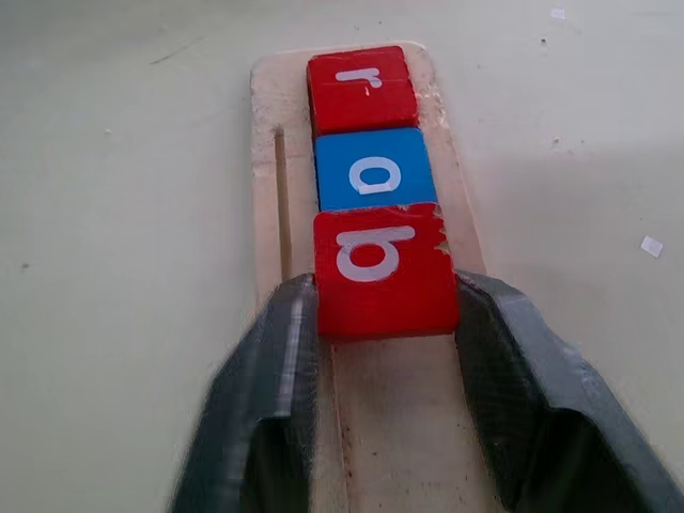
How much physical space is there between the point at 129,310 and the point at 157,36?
10.4 centimetres

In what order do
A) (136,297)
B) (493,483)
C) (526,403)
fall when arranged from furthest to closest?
(136,297)
(493,483)
(526,403)

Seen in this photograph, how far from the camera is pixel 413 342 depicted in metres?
0.10

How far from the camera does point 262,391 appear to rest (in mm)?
61

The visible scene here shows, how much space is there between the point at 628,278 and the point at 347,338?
3.33 inches

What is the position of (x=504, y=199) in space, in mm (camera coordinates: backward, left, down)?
(-129, -51, -17)

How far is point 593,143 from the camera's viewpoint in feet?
0.44

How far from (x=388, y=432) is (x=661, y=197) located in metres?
0.11

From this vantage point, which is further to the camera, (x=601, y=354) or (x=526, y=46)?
(x=526, y=46)

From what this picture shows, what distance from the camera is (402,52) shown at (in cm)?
13.6

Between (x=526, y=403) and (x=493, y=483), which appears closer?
(x=526, y=403)

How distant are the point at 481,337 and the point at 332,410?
0.128 feet

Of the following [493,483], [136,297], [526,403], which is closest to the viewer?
[526,403]

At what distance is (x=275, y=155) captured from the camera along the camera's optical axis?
0.13 metres

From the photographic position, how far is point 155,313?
0.12 metres

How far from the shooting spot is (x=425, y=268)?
0.311 feet

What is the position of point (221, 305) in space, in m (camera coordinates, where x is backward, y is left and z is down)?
(-0.115, 0.032, 0.013)

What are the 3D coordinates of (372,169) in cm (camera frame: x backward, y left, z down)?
(-12.0, -1.0, -2.5)

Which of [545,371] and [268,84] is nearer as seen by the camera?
[545,371]

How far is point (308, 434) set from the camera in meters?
0.07

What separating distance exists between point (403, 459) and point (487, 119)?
0.11 meters

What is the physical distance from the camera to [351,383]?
99 millimetres
